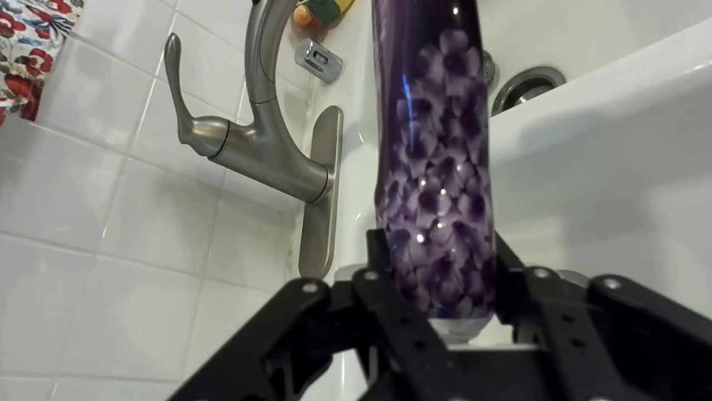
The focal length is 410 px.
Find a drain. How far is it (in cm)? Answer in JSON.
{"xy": [535, 81], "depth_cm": 55.4}
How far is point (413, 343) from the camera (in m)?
0.089
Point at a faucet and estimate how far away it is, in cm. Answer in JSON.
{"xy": [253, 148], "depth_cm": 45.8}
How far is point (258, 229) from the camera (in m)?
0.532
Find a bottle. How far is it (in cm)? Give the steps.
Location: (434, 192)
Opposite edges: (378, 173), (488, 167)
Size in pixels = √((488 − 378)² + (173 − 167)²) = 110 px
Real size ≈ 3.8 cm
Distance from the camera = focal length × real size / size in pixels = 410 × 3.8 / 110 = 14.2 cm
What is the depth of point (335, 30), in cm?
66.4
